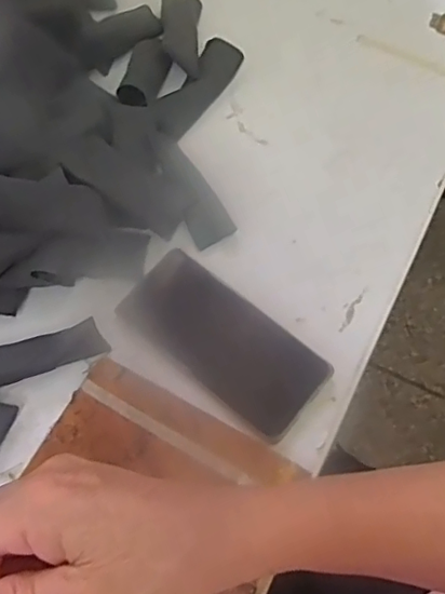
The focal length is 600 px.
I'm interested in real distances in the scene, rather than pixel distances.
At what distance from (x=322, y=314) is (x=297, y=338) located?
0.031 m

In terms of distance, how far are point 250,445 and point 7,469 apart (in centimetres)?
18.0

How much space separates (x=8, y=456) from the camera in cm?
44.4

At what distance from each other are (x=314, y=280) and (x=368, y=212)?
0.269 feet

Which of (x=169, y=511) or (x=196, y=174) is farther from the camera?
(x=196, y=174)

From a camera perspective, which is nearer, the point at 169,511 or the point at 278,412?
the point at 169,511

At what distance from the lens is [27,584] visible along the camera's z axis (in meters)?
0.229

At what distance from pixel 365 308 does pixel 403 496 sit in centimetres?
22.1

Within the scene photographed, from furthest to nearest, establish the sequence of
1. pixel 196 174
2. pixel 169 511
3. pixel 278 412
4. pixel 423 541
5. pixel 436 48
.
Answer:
pixel 436 48
pixel 196 174
pixel 278 412
pixel 423 541
pixel 169 511

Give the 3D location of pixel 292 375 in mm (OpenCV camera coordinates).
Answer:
(53, 59, 456)

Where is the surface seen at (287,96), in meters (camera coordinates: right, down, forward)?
(0.062, -0.192, 0.578)

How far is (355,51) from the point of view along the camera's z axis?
23.45 inches

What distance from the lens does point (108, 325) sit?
482mm

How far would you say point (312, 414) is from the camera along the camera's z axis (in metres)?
0.453

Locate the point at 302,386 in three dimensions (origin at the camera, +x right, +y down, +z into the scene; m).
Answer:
(0.060, 0.067, 0.452)

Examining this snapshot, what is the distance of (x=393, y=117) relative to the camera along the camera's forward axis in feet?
1.869

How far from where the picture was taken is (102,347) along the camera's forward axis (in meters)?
0.469

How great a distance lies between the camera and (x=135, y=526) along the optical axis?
0.227 meters

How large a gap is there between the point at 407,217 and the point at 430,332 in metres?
0.862

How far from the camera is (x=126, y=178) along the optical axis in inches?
19.36

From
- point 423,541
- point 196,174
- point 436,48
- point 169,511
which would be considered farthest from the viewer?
point 436,48

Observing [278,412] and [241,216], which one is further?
[241,216]

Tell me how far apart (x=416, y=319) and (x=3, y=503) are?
1.202 metres
